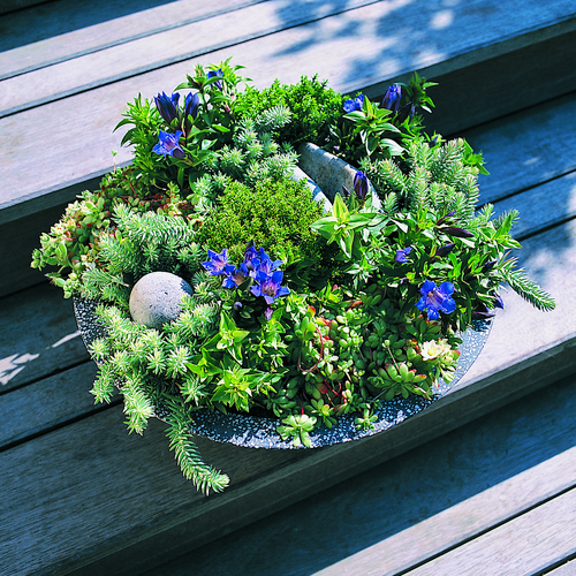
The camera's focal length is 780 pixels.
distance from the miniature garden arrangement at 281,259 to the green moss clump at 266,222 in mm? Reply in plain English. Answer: About 41 mm apart.
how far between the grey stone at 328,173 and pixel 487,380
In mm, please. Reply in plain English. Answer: Approximately 293 mm.
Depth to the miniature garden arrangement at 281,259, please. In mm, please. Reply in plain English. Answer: I'd estimate 696 mm.
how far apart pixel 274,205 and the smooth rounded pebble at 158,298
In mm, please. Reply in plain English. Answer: approx 137 mm
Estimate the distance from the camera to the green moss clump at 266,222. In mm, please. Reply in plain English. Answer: Roughly 714 mm.
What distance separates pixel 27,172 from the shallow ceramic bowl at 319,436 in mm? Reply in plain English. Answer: 471 mm or so.
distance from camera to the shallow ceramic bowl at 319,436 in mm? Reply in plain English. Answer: 671 mm, roughly.
